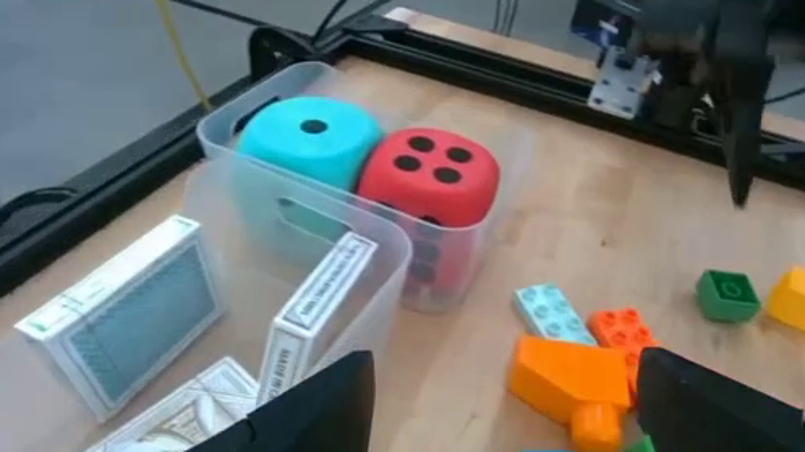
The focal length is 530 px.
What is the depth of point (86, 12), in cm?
258.3
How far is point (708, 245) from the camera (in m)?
0.442
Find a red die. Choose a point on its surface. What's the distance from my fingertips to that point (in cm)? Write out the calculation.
Where the fingertips would meet: pixel (503, 367), depth: about 11.0 cm
Red die: pixel (430, 177), depth: about 31.1 cm
Forward = object depth - fingertip depth = 31.1 - 11.0 = 20.1 cm
Right of the fingertips: about -2.5 cm
Down from the fingertips: about -7.7 cm
Straight-line distance = sqrt(forward^2 + right^2 + down^2) = sqrt(20.1^2 + (-2.5)^2 + (-7.7)^2) = 21.7 cm
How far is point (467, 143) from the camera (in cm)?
34.4
